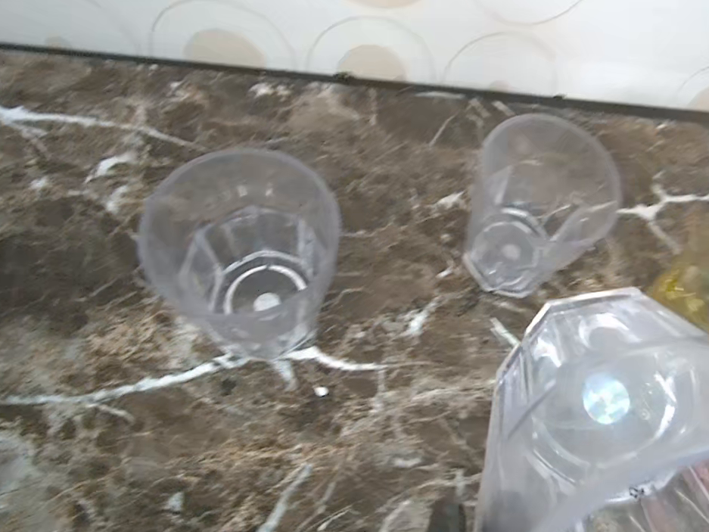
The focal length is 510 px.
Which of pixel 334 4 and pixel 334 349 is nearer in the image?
pixel 334 349

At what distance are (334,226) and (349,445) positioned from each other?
12.1 cm

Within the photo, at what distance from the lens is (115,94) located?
391 millimetres

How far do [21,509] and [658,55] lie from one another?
0.51 metres

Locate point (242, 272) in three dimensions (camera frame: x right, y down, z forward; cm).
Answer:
(-6.3, 0.3, 33.7)

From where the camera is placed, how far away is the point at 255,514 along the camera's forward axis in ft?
0.93

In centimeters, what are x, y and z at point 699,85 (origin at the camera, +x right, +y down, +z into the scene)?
(32.6, -16.2, 41.7)

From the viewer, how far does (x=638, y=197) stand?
14.56 inches

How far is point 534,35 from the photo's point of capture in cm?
39.2

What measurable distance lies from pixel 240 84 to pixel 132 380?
204 millimetres

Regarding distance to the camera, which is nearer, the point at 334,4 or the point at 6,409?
the point at 6,409

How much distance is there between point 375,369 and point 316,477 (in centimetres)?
6.2

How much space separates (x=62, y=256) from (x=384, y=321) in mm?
186

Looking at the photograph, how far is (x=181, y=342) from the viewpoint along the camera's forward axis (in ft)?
1.05

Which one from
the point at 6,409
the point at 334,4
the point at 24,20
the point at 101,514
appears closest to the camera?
the point at 101,514

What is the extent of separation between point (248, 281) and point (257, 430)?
82mm

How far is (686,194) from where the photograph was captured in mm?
372

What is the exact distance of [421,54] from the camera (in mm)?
415

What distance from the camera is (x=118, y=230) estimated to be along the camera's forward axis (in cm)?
34.9

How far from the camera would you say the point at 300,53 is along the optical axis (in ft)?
1.38

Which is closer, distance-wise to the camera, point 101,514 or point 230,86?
point 101,514

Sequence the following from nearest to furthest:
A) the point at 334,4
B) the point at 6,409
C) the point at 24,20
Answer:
1. the point at 6,409
2. the point at 334,4
3. the point at 24,20

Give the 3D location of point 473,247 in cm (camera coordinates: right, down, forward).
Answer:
(7.7, -1.1, 31.8)
